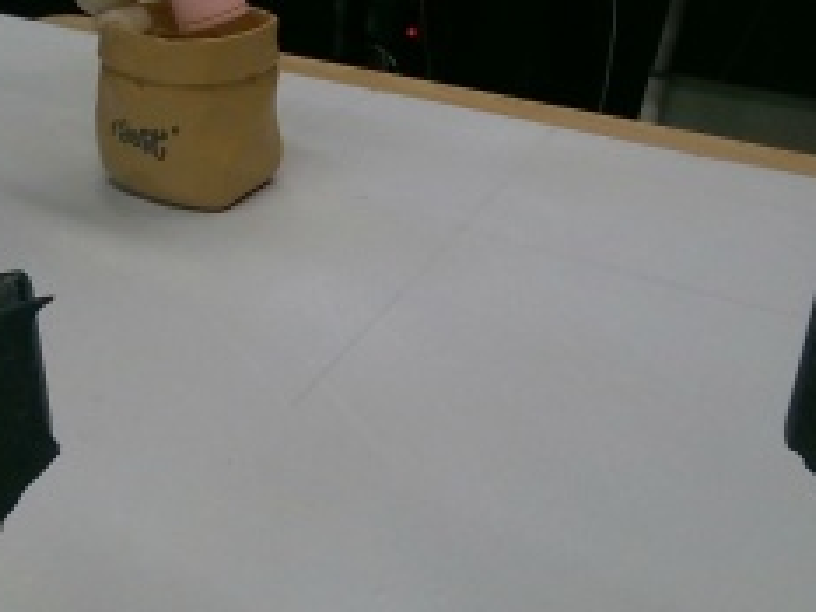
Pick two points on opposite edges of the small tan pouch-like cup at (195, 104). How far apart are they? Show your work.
Actual size ≈ 7.6 cm
Endpoints: (99, 104), (274, 104)
Size in pixels = 274 − 99 = 175 px
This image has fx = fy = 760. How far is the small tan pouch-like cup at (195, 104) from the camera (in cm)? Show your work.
Depth = focal length × actual size / size in pixels = 760 × 7.6 / 175 = 33.0 cm
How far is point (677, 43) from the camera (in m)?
1.573
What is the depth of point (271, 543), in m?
0.187
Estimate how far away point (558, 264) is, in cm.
30.6
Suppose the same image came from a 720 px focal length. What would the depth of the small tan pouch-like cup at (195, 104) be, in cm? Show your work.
Depth = focal length × actual size / size in pixels = 720 × 7.6 / 175 = 31.3 cm
